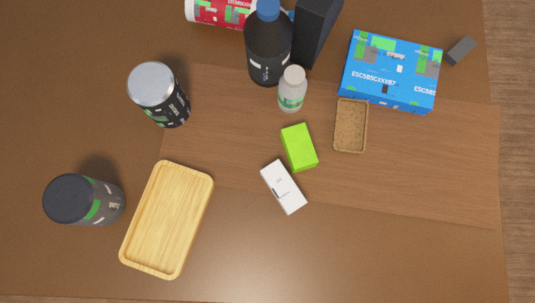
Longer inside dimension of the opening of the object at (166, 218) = 15.2cm
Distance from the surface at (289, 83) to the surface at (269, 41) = 6.3cm
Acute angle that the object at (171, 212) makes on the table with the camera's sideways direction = 71°
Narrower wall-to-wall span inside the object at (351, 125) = 4.5cm
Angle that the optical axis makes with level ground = 78°
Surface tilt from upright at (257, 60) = 0°
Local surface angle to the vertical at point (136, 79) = 90°
